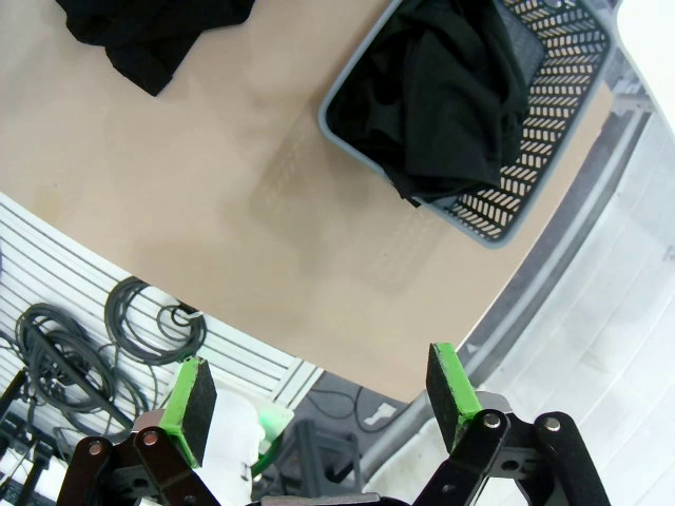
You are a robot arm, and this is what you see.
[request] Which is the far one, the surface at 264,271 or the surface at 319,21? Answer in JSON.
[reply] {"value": "surface at 264,271"}
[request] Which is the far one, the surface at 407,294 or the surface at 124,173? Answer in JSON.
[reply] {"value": "surface at 407,294"}
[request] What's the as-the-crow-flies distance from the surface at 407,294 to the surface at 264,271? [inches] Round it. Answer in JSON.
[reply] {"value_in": 7}
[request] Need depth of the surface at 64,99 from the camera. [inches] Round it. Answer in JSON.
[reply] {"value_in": 14}
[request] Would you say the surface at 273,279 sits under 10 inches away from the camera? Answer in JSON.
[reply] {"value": false}
